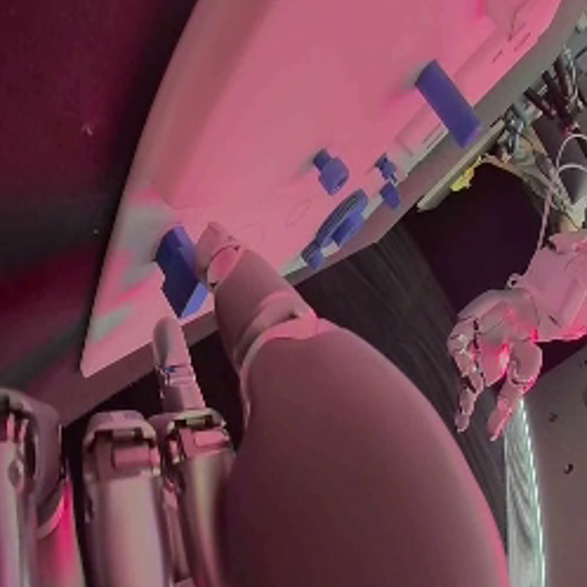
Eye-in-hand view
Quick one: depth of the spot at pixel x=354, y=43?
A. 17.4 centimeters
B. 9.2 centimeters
B.
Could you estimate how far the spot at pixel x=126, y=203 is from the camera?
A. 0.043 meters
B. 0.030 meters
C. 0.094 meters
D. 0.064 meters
C.
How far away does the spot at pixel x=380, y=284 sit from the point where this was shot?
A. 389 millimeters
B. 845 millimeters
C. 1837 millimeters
C.
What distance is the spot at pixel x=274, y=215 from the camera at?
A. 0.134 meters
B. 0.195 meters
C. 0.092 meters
B.
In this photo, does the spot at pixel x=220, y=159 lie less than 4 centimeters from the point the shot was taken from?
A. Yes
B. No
B.
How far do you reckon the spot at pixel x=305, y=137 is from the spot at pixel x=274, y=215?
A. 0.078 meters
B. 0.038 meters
A.
